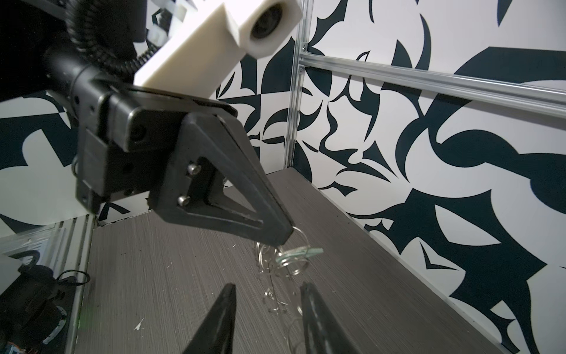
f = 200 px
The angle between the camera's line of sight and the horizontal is 34°.
